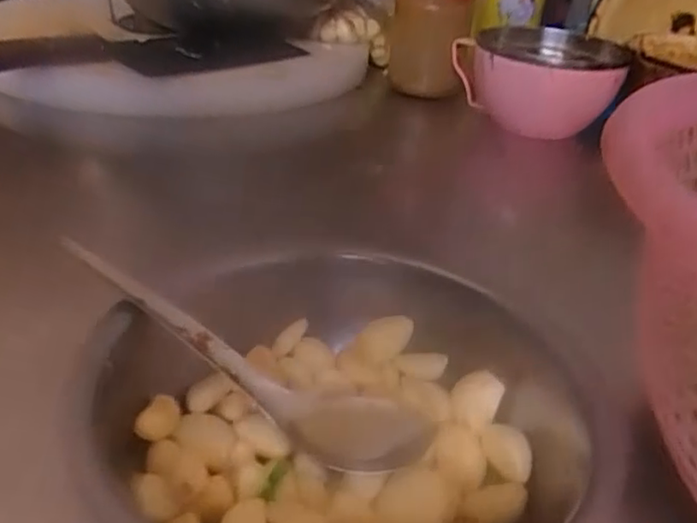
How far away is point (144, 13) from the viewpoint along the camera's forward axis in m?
0.686

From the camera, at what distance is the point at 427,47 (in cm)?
79.1

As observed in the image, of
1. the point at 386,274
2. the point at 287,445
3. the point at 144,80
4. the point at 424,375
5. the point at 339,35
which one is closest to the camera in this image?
the point at 287,445

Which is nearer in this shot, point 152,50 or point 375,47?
point 152,50

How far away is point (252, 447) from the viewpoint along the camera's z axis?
0.242m

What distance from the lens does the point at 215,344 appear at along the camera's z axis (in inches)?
9.99

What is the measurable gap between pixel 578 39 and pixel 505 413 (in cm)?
55.2

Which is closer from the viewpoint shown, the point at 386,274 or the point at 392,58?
the point at 386,274

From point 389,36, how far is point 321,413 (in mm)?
634

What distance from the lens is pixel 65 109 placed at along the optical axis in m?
0.624

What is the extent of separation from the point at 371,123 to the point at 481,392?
1.778 feet

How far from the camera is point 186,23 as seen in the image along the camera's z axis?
673 mm

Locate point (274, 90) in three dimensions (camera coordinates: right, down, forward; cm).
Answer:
(-7.4, -17.0, 64.1)

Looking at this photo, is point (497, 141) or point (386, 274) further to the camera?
point (497, 141)

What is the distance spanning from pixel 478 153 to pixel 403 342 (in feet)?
1.434

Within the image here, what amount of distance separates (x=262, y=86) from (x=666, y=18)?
17.26 inches

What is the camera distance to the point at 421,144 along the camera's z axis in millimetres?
723

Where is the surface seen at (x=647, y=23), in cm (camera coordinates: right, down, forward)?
(32.2, -25.6, 69.7)

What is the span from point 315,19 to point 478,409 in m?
0.583

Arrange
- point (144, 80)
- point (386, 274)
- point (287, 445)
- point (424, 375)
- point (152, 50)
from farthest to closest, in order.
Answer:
point (152, 50) → point (144, 80) → point (386, 274) → point (424, 375) → point (287, 445)

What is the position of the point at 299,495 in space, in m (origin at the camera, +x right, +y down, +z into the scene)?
(-0.018, 0.086, 0.235)

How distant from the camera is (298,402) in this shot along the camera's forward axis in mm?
261

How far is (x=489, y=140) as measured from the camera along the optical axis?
687 mm
